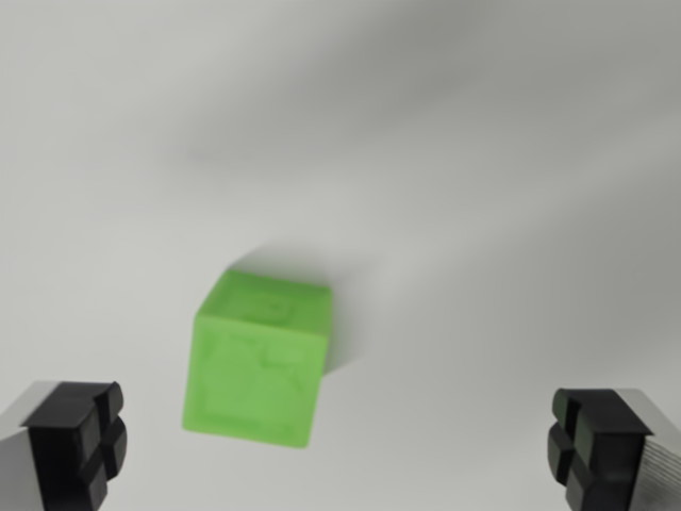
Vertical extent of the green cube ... 5.3 cm.
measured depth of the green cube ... 22.4 cm.
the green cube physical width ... 5.5 cm.
